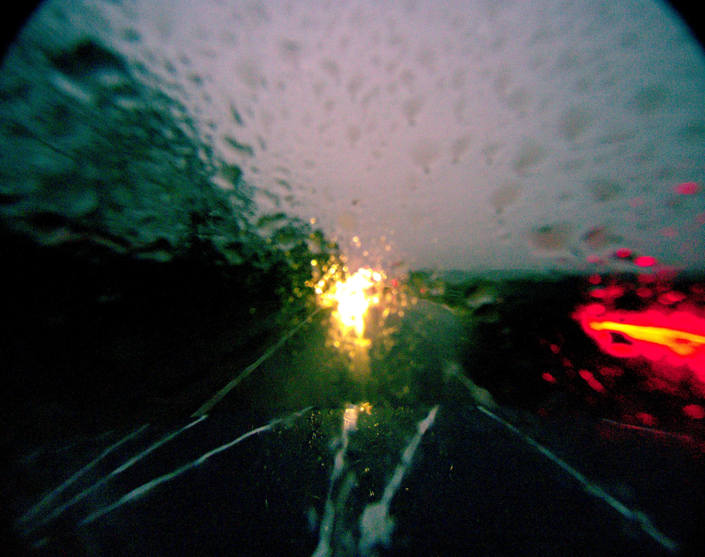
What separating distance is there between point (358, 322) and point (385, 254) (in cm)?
702

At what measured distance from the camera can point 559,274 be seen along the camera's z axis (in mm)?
2138

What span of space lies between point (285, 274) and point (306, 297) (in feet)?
13.8

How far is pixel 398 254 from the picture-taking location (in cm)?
247

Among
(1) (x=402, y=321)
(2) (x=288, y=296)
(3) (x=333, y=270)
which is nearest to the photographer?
(1) (x=402, y=321)

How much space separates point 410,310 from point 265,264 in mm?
16265

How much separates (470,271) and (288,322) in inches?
384

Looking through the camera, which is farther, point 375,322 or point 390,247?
point 375,322

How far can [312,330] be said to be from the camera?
26.4ft

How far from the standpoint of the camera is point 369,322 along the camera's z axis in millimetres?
9186

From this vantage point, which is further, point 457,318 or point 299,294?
point 299,294

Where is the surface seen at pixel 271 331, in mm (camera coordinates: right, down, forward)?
(-2992, 1805, 8959)

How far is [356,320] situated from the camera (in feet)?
32.2

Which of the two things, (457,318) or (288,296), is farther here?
(288,296)

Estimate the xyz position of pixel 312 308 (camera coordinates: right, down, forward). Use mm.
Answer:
(-2675, 1705, 15851)

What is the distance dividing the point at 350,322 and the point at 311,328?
164 centimetres

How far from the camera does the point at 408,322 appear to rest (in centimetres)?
900

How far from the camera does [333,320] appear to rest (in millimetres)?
10176

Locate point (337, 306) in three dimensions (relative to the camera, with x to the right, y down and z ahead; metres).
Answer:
(-1.01, 1.54, 15.22)

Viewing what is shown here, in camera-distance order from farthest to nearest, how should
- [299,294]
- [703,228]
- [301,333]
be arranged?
[299,294], [301,333], [703,228]

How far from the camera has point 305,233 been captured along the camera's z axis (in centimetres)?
5015

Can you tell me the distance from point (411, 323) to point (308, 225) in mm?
44748

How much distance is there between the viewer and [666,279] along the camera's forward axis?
1530 millimetres
